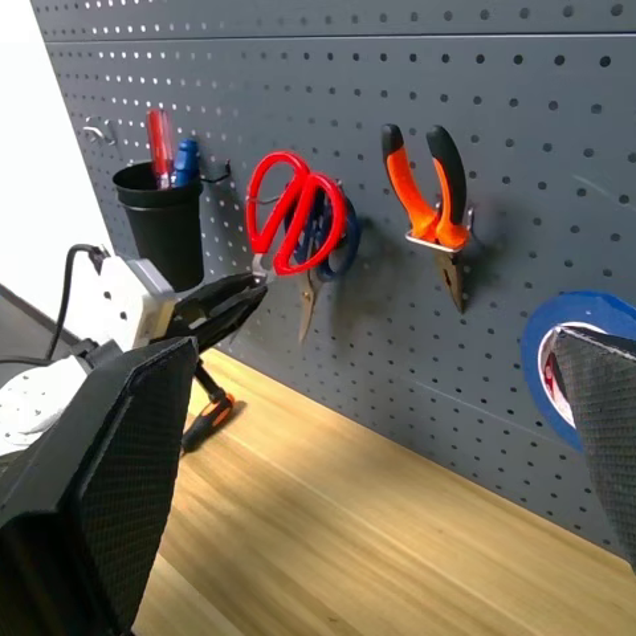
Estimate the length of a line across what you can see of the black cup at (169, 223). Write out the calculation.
Real size ≈ 6.8 cm
Edge pixels: (134, 237), (198, 213)
Apparent size = sqrt((198 - 134)^2 + (237 - 213)^2) = 68 px
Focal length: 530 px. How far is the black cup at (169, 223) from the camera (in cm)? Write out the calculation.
Depth = focal length * real size / apparent size = 530 * 6.8 / 68 = 53.0 cm
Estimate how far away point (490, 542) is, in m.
0.451
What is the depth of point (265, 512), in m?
0.502
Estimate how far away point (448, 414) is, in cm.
50.2
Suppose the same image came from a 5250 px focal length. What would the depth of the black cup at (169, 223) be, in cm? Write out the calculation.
Depth = focal length * real size / apparent size = 5250 * 6.8 / 68 = 525.0 cm
